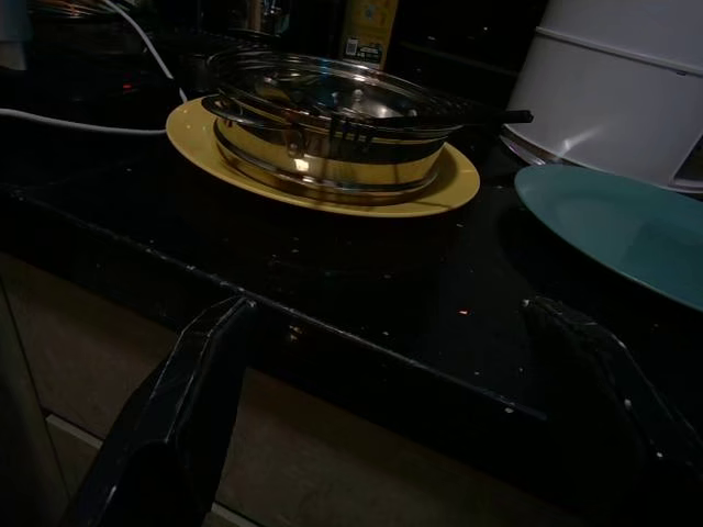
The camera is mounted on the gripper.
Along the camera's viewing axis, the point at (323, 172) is 9.7 inches out.
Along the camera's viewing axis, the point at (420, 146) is 10.1 inches out.
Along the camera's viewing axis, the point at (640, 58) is 14.7 inches out.
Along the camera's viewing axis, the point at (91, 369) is 12.4 inches out.
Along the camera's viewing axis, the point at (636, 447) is 2.5 inches out.
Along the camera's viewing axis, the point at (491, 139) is 17.5 inches out.
